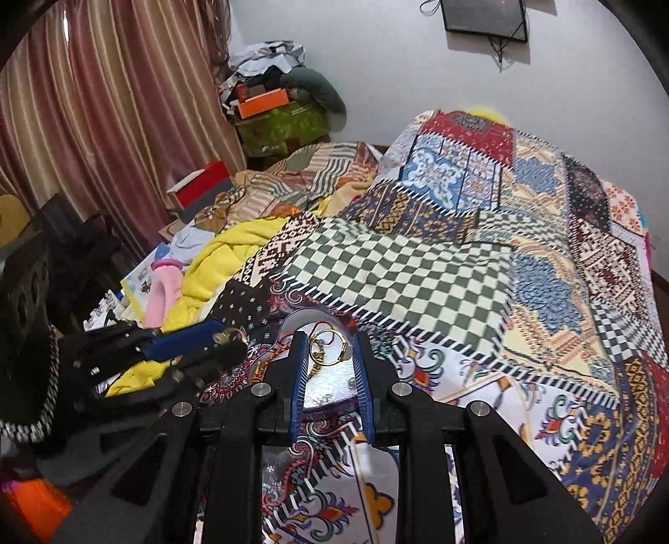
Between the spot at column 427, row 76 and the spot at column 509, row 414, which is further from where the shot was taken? spot at column 427, row 76
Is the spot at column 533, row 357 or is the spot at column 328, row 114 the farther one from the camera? spot at column 328, row 114
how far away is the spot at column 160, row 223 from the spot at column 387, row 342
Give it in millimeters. 1650
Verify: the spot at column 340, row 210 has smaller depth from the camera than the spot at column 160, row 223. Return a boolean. True
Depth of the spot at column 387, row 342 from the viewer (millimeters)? 225
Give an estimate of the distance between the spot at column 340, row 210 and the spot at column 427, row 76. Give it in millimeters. 1126
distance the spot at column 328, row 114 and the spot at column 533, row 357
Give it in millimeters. 1778
